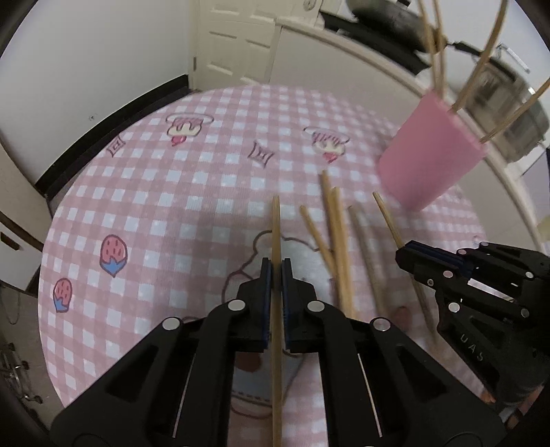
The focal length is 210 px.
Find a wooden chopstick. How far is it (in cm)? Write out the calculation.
Position in the image: (327, 257)
Edges: (301, 205), (336, 276)
Span in pixels = sqrt((336 - 301)**2 + (276 - 205)**2) = 79 px
True span ~ 6.1 cm
Depth = focal length * true span / span in pixels = 210 * 6.1 / 79 = 16.2 cm
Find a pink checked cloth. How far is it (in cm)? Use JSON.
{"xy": [159, 230], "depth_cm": 13.8}
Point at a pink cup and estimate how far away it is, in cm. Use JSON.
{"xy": [434, 149], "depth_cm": 13.7}
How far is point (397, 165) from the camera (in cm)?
18.2
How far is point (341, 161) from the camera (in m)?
0.207
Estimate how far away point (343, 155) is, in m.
0.212
